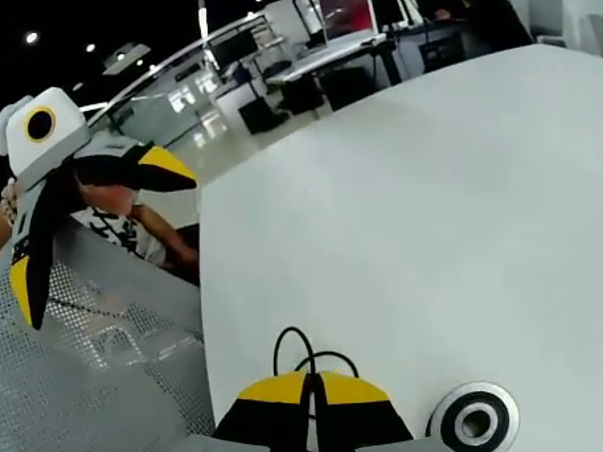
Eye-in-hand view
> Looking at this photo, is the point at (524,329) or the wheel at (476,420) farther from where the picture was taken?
the point at (524,329)
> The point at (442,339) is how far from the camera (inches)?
5.2 inches
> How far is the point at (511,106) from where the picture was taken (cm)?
28.9 centimeters
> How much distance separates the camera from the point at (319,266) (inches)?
8.6 inches
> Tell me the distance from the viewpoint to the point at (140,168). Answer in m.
0.170 meters
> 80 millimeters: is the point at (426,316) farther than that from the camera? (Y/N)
Y
